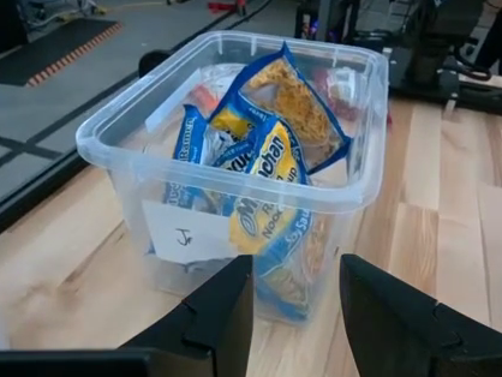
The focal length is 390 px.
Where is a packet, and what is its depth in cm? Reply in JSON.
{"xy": [272, 85], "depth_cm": 38.6}
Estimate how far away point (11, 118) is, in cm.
233.0
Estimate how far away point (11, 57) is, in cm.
306.0
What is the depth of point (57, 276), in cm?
35.1
